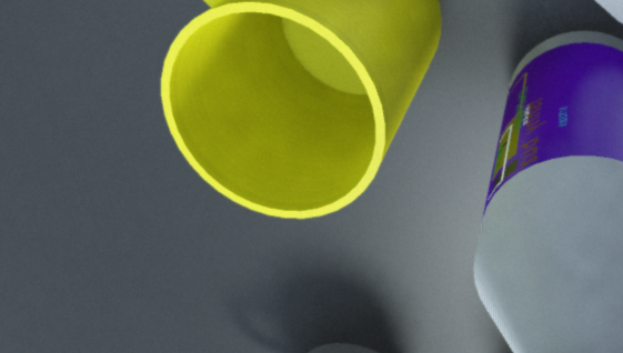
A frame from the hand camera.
<question>Where along the depth axis is pixel (446, 158), counting from the camera? Tell me briefly.</question>
<answer>The distance from the camera to pixel (446, 158) is 331 mm.</answer>
<question>The bottle located at (586, 234) or the mug located at (284, 78): which one is farther away from the camera? Answer in a sentence.</question>
<answer>Comparing the bottle located at (586, 234) with the mug located at (284, 78), the object at greater depth is the mug.</answer>
<question>Compare the depth of pixel (402, 199) and pixel (124, 334). Which is farther? Answer in a sentence.</question>
<answer>Comparing pixel (124, 334) and pixel (402, 199), the more distant object is pixel (124, 334).</answer>
<question>Tell me: pixel (98, 190) or pixel (399, 203), which is nearer the camera? Answer in a sentence.</question>
<answer>Between pixel (98, 190) and pixel (399, 203), the one closer to the camera is pixel (399, 203).</answer>
<question>For this image, determine the depth of pixel (570, 98). Tell me briefly.</question>
<answer>The depth of pixel (570, 98) is 220 mm.</answer>
